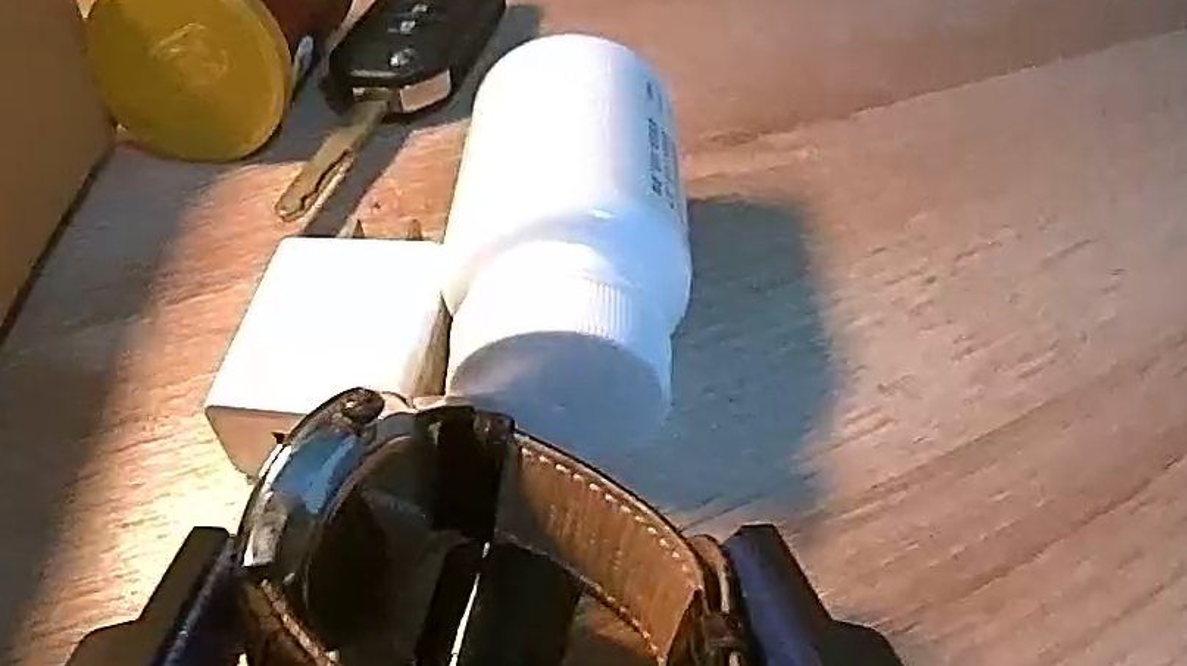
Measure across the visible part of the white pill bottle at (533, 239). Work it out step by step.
Actual span ~ 4.0 cm
Opposite edges: (449, 225), (689, 266)
Span in pixels = sqrt((689 - 449)**2 + (266 - 225)**2) = 243 px
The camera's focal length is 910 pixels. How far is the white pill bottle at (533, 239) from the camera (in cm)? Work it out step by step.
Depth = focal length * actual span / span in pixels = 910 * 4.0 / 243 = 15.0 cm
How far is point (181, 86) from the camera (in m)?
0.212
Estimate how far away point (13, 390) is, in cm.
17.8
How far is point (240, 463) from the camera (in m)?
0.154
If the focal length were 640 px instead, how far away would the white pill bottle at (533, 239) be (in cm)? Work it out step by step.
Depth = focal length * actual span / span in pixels = 640 * 4.0 / 243 = 10.5 cm
